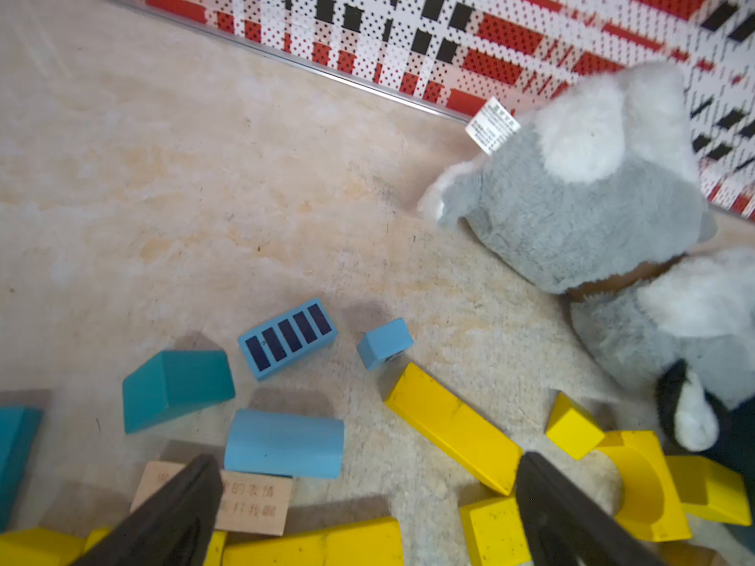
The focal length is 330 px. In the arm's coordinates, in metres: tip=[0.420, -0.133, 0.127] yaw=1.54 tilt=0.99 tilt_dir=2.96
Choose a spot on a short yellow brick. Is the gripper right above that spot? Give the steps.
Short yellow brick: at (571, 431)
Where the gripper would land: (329, 473)
Offset right in the picture ≈ 0.171 m
Offset up in the picture ≈ 0.024 m
Picture right, in the arm's axes = (cos(yaw), sin(yaw)) = (cos(1.54), sin(1.54)) = (0.031, 1.000)
Picture up, in the arm's axes = (-sin(yaw), cos(yaw)) = (-1.000, 0.031)
Move = offset right × picture right + offset up × picture up = 0.171 × (0.031, 1.000) + 0.024 × (-1.000, 0.031) = (-0.019, 0.172) m
New position = tip + move = (0.420, -0.133) + (-0.019, 0.172) = (0.401, 0.039) m
Length of the move = √((-0.019)² + 0.172²) = 0.173 m
Lined up (within 0.02 m)? 0.173 ≥ 0.02, so no
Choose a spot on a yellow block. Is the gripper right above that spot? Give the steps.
Yellow block: at (433, 411)
Where the gripper would land: (329, 473)
Offset right in the picture ≈ 0.067 m
Offset up in the picture ≈ 0.033 m
Picture right, in the arm's axes = (cos(yaw), sin(yaw)) = (cos(1.54), sin(1.54)) = (0.031, 1.000)
Picture up, in the arm's axes = (-sin(yaw), cos(yaw)) = (-1.000, 0.031)
Move = offset right × picture right + offset up × picture up = 0.067 × (0.031, 1.000) + 0.033 × (-1.000, 0.031) = (-0.031, 0.068) m
New position = tip + move = (0.420, -0.133) + (-0.031, 0.068) = (0.389, -0.065) m
Length of the move = √((-0.031)² + 0.068²) = 0.075 m
Lined up (within 0.02 m)? 0.075 ≥ 0.02, so no
